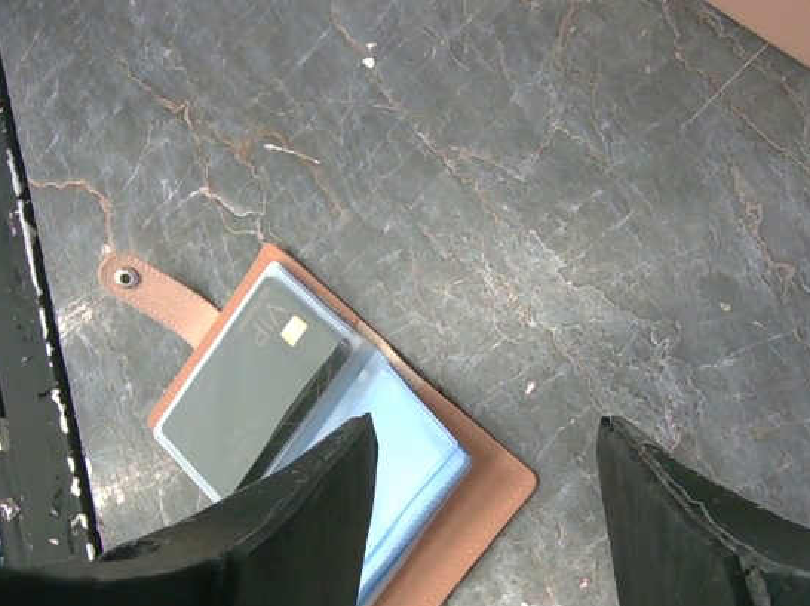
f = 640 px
The physical length of the black VIP credit card located at x=275, y=359 comes to roughly 0.090 metres.
